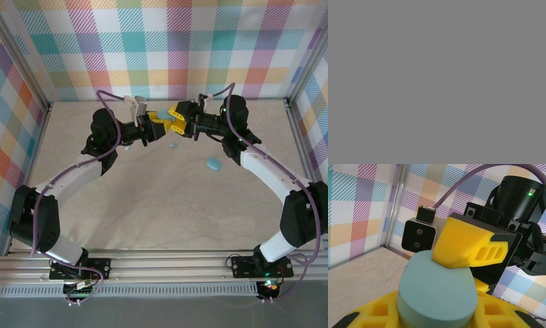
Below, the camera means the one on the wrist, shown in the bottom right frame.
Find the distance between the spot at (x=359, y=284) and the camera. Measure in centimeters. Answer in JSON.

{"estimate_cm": 48.8}

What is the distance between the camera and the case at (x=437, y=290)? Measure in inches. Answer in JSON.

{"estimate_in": 2.4}

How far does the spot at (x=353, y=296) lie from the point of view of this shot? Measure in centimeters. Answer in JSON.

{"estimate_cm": 43.7}

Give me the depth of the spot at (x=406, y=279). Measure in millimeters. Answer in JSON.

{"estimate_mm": 65}

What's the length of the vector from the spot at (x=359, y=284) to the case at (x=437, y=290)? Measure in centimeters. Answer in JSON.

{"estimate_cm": 52.5}

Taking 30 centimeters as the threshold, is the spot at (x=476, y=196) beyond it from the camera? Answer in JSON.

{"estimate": true}

